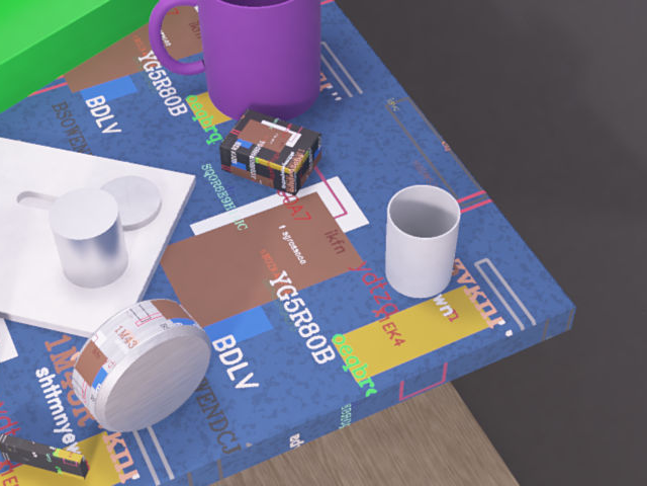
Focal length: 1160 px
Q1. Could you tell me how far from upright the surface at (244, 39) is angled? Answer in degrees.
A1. approximately 1 degree

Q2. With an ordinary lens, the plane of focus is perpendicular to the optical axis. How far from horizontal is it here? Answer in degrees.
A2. approximately 40 degrees

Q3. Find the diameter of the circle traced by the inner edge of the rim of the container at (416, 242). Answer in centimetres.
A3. approximately 4.6 cm

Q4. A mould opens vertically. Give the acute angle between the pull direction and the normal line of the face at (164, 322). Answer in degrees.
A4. approximately 23 degrees

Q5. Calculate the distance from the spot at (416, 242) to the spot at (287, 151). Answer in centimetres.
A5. approximately 15.0 cm

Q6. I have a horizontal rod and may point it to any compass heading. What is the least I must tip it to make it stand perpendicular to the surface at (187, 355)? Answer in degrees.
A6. approximately 0 degrees

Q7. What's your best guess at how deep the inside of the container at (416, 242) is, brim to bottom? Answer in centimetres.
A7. approximately 5.9 cm

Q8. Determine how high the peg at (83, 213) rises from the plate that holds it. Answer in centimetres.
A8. approximately 5.3 cm

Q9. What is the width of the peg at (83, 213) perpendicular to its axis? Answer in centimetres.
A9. approximately 4.7 cm

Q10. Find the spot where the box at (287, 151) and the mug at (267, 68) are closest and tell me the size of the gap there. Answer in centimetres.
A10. approximately 1.0 cm

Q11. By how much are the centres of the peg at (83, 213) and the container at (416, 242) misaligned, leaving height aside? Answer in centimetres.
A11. approximately 22.9 cm

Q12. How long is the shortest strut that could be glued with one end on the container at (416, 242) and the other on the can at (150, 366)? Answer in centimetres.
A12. approximately 14.2 cm

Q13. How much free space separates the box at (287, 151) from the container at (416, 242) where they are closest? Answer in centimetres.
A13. approximately 9.0 cm

